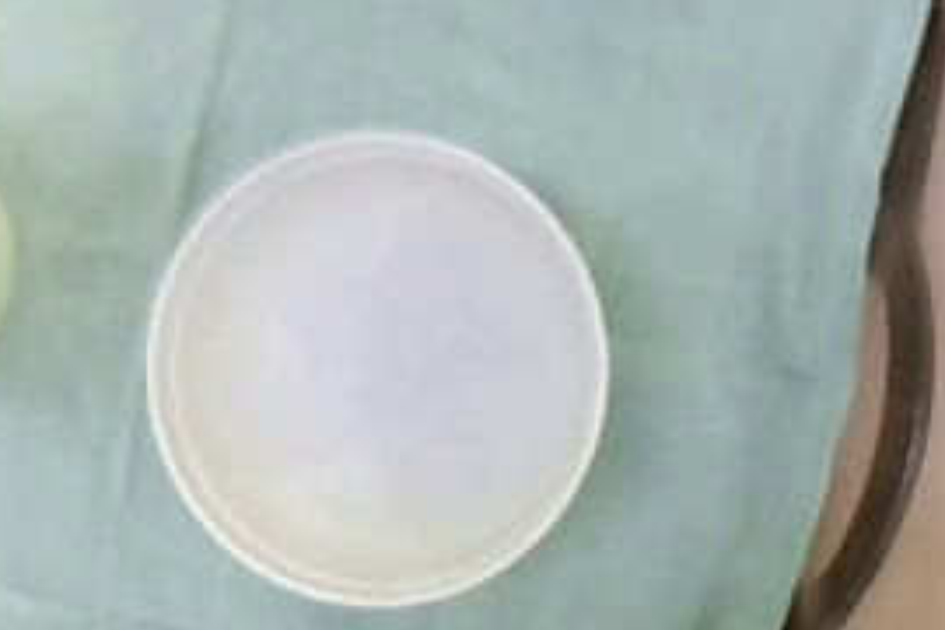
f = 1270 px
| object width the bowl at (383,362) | 11.8 cm. |
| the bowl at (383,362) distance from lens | 34.4 cm. |
